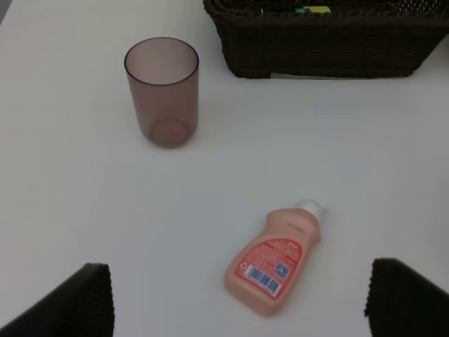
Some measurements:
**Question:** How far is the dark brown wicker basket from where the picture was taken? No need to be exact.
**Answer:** Approx. 470mm

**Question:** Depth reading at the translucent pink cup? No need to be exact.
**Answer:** Approx. 445mm

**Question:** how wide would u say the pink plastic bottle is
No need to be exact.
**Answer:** Approx. 46mm

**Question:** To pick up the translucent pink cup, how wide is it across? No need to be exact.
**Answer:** Approx. 63mm

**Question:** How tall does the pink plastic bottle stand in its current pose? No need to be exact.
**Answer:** Approx. 33mm

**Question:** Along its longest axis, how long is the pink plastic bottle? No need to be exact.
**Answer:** Approx. 115mm

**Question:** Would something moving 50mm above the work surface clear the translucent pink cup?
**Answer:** Nope

